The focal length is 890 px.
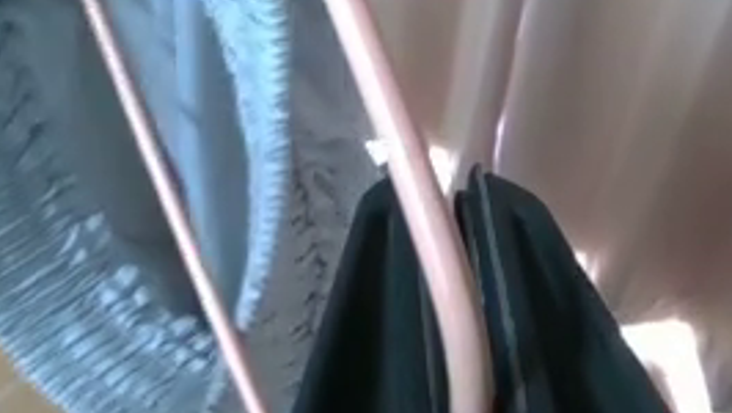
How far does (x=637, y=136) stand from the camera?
0.938m

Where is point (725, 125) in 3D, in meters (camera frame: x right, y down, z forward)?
(0.352, -0.078, 0.866)

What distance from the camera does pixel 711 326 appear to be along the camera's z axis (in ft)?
3.432

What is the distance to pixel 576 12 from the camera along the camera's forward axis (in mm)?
919

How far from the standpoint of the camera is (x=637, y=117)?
3.023ft

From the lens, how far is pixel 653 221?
3.341ft

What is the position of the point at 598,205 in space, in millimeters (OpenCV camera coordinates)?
(279, -1, 1062)

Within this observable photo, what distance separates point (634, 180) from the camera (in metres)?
0.988

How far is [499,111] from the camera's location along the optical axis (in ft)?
3.463

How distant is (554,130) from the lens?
1.051 metres

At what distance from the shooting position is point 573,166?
3.496 ft

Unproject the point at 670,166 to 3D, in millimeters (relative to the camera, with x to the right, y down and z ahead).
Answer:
(324, -41, 942)
